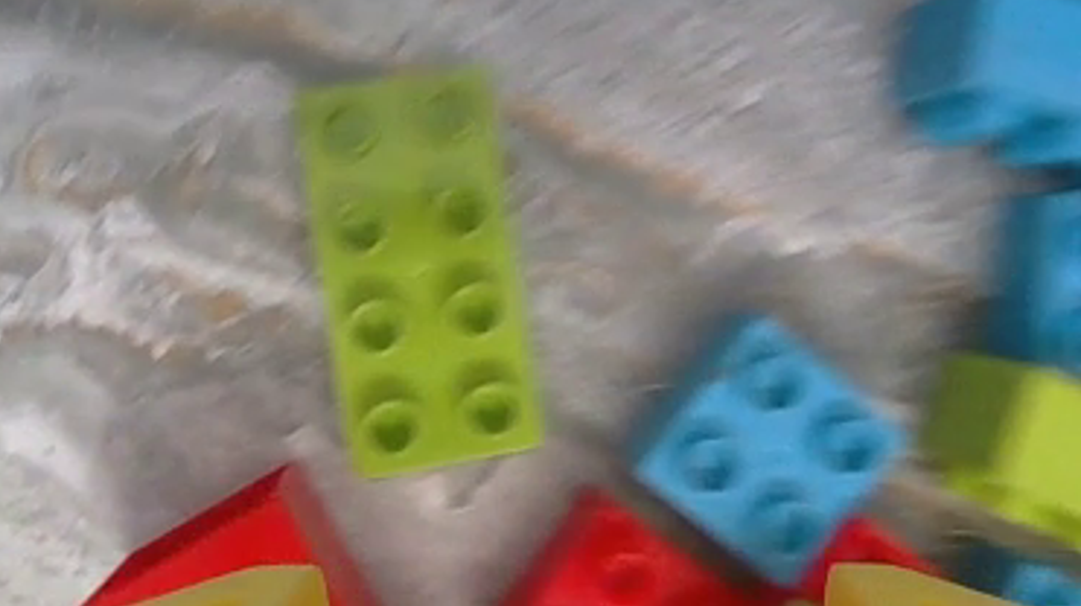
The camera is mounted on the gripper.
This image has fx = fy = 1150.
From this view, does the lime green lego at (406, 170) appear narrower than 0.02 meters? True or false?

false

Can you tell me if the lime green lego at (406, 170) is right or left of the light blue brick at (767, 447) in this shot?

left

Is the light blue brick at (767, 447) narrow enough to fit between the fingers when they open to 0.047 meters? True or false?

true

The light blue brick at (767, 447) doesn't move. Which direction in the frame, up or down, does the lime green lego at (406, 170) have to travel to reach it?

down

